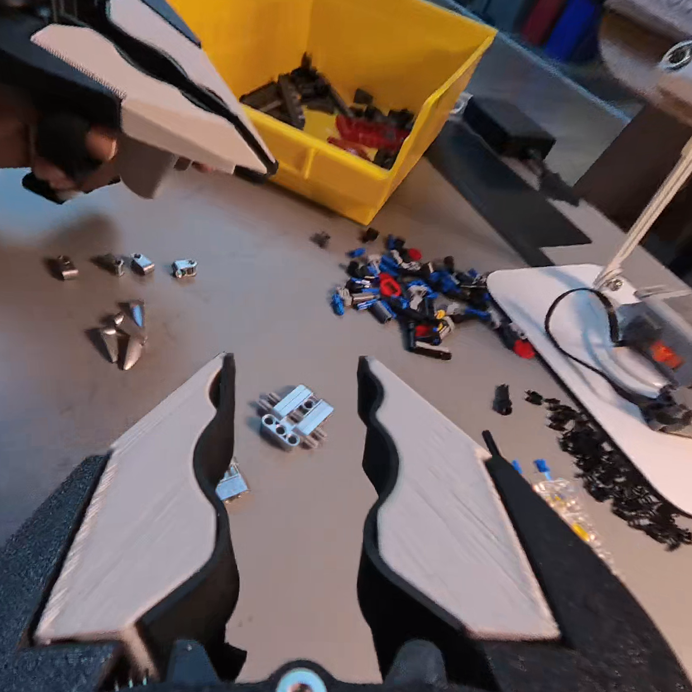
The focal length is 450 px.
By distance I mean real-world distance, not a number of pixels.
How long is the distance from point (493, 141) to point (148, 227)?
0.457 meters

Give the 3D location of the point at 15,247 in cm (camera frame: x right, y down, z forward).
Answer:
(-20.4, -5.8, 26.8)

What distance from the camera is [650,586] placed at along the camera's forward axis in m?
0.234

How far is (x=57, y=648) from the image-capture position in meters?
0.051

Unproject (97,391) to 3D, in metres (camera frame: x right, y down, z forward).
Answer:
(-0.127, 0.025, 0.216)

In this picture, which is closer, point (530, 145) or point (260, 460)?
point (260, 460)

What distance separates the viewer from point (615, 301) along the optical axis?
42.1 cm

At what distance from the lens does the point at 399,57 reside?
22.33 inches

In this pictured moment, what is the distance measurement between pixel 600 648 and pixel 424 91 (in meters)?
0.612

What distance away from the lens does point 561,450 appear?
0.937ft

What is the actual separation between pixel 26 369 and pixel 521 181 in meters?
0.541

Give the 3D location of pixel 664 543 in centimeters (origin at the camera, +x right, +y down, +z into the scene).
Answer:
(17.6, 11.4, 25.7)

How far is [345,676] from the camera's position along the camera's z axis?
0.528 ft

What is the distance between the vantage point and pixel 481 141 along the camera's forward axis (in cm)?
62.5

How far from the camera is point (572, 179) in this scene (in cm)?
267.2

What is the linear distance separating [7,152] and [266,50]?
0.345m

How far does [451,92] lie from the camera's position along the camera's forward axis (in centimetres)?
41.7

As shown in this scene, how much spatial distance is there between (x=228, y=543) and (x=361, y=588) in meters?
0.025

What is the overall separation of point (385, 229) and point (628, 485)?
263 mm
